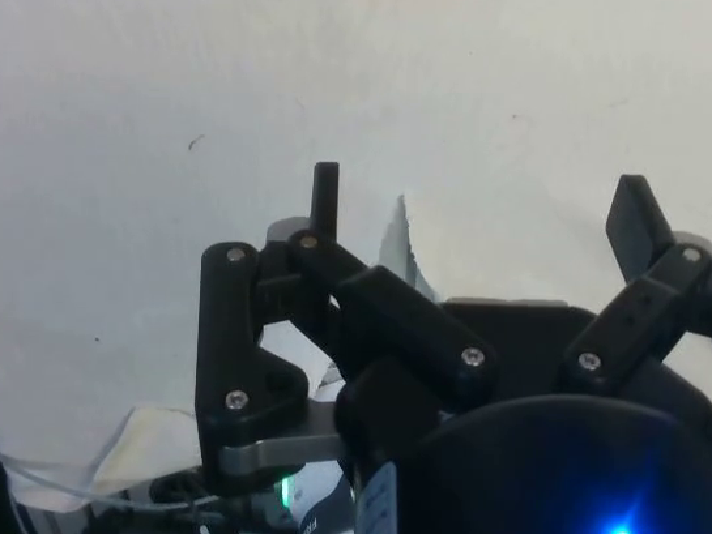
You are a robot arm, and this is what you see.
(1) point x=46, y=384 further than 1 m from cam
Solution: no
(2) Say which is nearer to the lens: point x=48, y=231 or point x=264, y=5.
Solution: point x=264, y=5
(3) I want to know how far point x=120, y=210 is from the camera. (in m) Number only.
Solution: 0.597
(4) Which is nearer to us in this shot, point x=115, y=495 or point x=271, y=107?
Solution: point x=271, y=107
